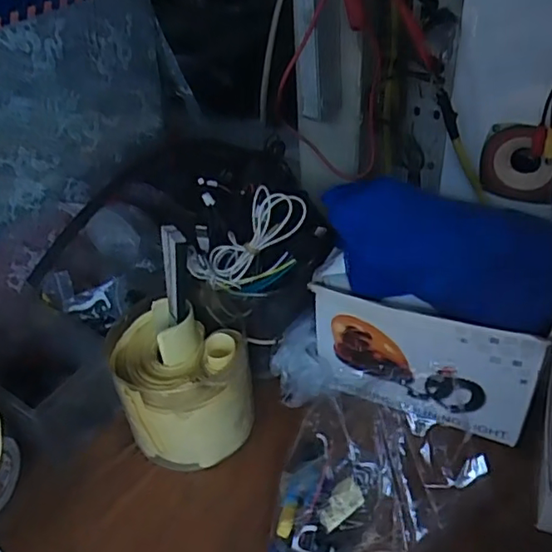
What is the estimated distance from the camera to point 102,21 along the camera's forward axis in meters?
0.61

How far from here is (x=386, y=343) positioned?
0.52 metres

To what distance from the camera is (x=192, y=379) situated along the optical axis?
51.4 cm

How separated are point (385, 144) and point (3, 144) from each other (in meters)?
0.38

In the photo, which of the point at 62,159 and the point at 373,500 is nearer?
the point at 373,500

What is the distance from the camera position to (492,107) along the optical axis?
0.95 meters

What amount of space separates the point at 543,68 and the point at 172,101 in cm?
56.0

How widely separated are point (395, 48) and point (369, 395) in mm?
329

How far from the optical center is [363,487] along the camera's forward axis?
466mm

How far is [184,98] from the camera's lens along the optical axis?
2.349 feet

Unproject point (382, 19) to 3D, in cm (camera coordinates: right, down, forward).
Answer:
(9.2, -22.1, 50.4)

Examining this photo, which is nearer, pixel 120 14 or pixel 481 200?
pixel 481 200

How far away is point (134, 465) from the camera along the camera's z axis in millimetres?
552

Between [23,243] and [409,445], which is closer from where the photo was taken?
[409,445]

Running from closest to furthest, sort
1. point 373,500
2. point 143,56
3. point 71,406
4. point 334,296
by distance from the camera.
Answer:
point 373,500, point 334,296, point 71,406, point 143,56

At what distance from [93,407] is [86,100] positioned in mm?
318

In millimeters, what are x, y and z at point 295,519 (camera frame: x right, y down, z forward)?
(16, 196, 469)

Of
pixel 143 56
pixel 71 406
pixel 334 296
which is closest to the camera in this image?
pixel 334 296

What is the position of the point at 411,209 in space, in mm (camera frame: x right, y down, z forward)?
(122, -60, 524)

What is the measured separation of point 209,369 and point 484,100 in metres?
0.67

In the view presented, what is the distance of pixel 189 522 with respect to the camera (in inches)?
19.69

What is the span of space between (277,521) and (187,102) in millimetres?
491

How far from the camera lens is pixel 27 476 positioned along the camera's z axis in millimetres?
537
